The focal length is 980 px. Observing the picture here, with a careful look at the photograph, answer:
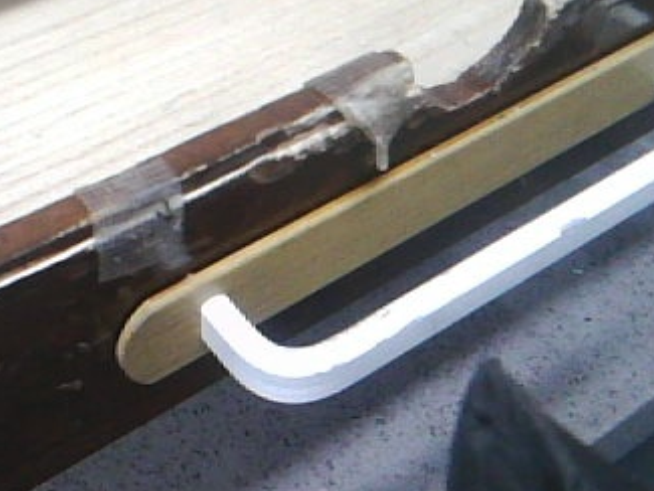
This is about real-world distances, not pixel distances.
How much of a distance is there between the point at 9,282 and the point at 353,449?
0.21m

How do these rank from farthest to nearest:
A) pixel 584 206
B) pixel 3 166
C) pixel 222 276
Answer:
pixel 3 166 > pixel 584 206 > pixel 222 276

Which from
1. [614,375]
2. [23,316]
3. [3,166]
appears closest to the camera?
[23,316]

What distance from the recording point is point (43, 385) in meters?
0.21

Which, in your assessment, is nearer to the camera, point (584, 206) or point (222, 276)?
point (222, 276)

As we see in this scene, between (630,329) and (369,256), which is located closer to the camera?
(369,256)

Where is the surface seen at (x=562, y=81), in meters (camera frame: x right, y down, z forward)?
(0.060, -0.042, 0.261)

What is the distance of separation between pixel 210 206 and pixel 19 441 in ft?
0.23

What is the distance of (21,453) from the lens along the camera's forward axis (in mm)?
218

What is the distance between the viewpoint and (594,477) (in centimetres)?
9.2

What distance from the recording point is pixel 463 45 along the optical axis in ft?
1.15

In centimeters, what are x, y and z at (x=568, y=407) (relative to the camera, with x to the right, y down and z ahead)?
(8.9, 6.0, 38.1)

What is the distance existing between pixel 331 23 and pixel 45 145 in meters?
0.12

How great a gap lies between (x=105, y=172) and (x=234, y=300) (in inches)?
4.05

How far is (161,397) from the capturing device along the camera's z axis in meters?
0.24

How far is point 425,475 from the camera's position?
0.36 meters

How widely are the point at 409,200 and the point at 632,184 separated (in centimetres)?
5.4

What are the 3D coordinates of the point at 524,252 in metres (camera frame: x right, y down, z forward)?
(0.045, 0.002, 0.234)

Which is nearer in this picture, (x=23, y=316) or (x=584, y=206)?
(x=23, y=316)

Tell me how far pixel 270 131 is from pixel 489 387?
0.11 m

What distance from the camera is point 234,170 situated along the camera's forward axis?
20.1 cm

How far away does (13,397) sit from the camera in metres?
0.20

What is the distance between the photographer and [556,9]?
0.24m
